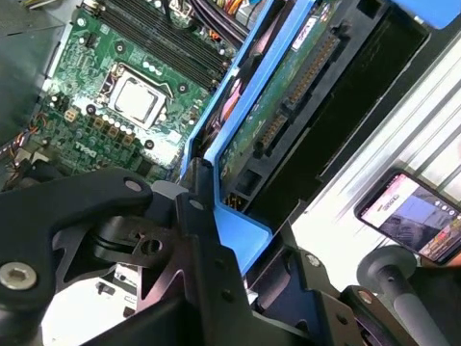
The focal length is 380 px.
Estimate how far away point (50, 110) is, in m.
0.424
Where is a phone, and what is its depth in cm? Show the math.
Pixel: (406, 211)
Edge pixels: (402, 246), (435, 192)
Size in pixels = sqrt((435 - 402)**2 + (246 - 192)**2) = 63 px
Real size ~ 8.0 cm
Depth = focal length * real size / size in pixels = 380 * 8.0 / 63 = 48.3 cm
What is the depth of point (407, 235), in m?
0.497
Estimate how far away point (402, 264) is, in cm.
52.2
